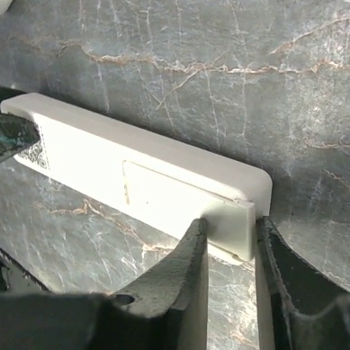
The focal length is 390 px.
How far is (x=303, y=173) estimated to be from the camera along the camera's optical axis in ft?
0.45

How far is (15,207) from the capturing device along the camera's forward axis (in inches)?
12.04

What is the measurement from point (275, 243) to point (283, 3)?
75mm

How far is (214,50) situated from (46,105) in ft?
0.32

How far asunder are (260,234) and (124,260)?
5.21 inches

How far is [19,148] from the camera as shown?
198mm

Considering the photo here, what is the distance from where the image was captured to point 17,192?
293 mm

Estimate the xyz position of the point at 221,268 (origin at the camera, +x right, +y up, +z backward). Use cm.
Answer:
(2.2, -4.4, -18.3)

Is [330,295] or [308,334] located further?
[330,295]

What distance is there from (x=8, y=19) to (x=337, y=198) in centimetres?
19.3

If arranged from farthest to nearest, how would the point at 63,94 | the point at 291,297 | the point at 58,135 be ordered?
the point at 63,94 > the point at 58,135 > the point at 291,297

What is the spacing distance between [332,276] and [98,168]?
109mm

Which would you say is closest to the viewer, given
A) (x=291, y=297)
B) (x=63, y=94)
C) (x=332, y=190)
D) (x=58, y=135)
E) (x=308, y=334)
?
(x=308, y=334)

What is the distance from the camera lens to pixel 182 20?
14.8 cm

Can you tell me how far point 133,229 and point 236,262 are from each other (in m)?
0.09

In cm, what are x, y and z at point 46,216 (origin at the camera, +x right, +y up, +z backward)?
(-8.5, -2.8, -27.9)

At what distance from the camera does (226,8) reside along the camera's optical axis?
13.4cm

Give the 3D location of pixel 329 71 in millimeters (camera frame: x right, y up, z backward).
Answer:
(49, 33, -117)

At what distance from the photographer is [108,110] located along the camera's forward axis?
19.5cm

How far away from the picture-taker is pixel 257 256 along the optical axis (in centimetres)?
11.1

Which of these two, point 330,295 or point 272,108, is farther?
point 272,108

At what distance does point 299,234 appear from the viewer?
0.481ft

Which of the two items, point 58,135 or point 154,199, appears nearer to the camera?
point 154,199
